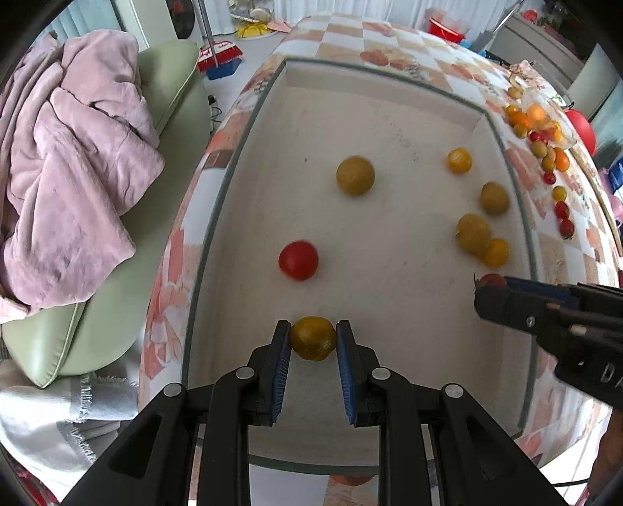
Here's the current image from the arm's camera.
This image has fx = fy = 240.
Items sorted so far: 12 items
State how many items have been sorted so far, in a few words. 12 items
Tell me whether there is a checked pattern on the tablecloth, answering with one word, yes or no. Yes
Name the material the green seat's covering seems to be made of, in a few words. Smooth leather or faux leather
I want to know how far the yellow tomato seen at (312,338) is from the spot at pixel (513,323). Give it in cm. Number only. 10.0
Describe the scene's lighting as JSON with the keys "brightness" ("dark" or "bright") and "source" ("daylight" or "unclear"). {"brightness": "bright", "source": "unclear"}
